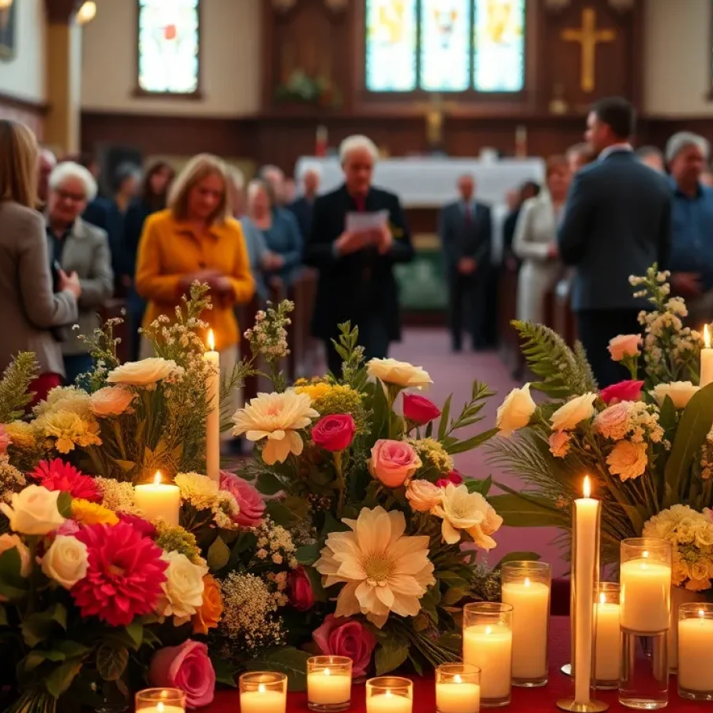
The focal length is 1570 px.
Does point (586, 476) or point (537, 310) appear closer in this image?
point (586, 476)

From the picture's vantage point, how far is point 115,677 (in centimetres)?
202

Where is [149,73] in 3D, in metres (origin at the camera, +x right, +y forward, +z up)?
(-2.65, 20.13, 3.63)

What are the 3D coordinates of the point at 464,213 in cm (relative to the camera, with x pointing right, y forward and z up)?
(102, 1491, 135)

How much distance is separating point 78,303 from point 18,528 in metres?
4.00

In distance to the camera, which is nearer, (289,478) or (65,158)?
(289,478)

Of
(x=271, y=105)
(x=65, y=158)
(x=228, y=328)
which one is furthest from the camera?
(x=271, y=105)

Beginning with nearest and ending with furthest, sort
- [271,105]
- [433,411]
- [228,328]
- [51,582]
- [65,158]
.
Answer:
[51,582]
[433,411]
[228,328]
[65,158]
[271,105]

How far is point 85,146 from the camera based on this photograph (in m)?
19.6

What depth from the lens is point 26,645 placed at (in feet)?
6.63

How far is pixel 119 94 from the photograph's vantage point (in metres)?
19.9

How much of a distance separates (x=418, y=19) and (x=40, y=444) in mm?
18576

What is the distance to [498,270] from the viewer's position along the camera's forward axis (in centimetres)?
1497

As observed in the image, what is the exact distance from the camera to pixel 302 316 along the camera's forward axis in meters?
11.3

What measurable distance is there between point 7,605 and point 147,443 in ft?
1.60

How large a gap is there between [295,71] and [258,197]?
425 inches

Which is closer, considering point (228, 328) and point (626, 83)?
point (228, 328)

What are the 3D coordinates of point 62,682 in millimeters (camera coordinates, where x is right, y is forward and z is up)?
(-369, 1969, -409)

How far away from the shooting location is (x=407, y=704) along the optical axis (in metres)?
2.07

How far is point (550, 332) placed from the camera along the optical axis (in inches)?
104

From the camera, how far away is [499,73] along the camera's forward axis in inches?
805

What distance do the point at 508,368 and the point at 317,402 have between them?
994cm

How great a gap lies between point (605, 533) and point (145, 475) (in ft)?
2.46
